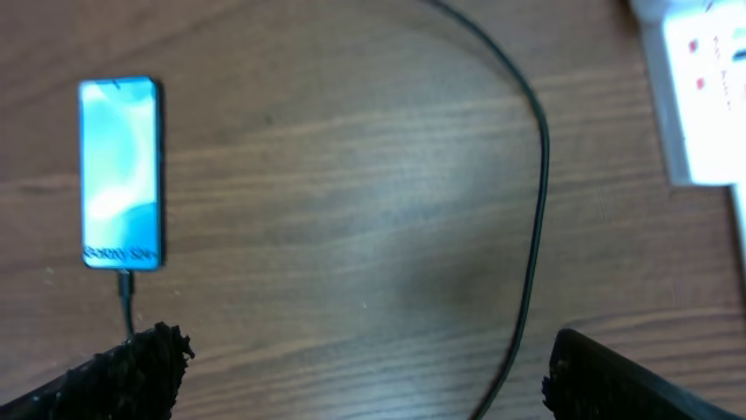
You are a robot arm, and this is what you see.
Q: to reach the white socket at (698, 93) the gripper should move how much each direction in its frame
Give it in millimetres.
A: 190 right, 41 up and 155 forward
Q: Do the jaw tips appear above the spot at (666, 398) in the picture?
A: yes
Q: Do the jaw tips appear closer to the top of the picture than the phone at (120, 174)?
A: no
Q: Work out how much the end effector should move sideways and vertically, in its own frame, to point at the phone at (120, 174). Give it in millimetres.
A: 208 left and 33 down
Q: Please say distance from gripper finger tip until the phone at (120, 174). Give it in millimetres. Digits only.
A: 305
